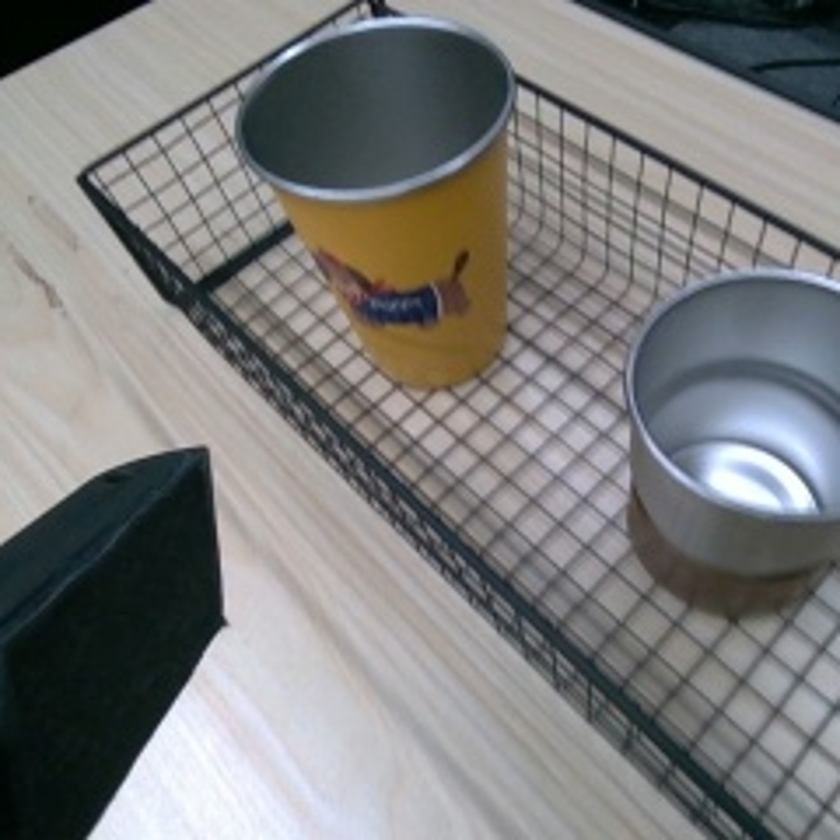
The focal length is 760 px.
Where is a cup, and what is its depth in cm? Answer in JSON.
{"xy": [372, 117], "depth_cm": 27.0}
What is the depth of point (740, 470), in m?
0.244
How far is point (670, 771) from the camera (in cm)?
22.7
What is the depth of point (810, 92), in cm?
140.0
